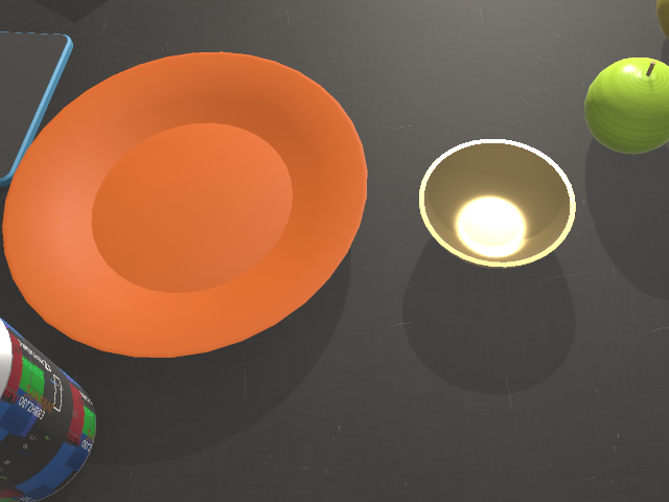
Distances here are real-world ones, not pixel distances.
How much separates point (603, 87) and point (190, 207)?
276 mm

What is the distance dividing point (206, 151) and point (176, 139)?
2.6cm

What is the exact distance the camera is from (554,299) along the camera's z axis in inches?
16.66

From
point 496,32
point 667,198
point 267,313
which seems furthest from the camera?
point 496,32

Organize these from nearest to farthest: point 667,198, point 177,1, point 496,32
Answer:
point 667,198, point 496,32, point 177,1

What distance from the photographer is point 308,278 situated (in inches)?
16.55

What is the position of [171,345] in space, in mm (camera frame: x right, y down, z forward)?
(-93, 54, 404)

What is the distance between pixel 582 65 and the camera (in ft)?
1.68

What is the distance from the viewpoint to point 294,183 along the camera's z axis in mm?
475

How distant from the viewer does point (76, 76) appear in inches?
21.52

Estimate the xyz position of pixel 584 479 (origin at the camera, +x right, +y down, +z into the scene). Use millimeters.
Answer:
(131, 120, 371)

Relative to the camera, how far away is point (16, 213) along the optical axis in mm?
459

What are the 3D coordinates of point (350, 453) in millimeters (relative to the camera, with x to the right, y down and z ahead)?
(9, 111, 387)

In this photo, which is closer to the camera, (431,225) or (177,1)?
(431,225)

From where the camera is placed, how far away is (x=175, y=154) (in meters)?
0.50

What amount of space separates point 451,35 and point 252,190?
20.0 centimetres

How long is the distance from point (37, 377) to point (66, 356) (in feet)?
0.31

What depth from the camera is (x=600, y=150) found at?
1.557ft

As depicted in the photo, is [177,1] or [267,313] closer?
[267,313]

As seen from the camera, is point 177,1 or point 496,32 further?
point 177,1

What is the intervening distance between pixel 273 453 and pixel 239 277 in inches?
4.38

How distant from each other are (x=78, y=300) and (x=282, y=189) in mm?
147

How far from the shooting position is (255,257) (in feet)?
1.47
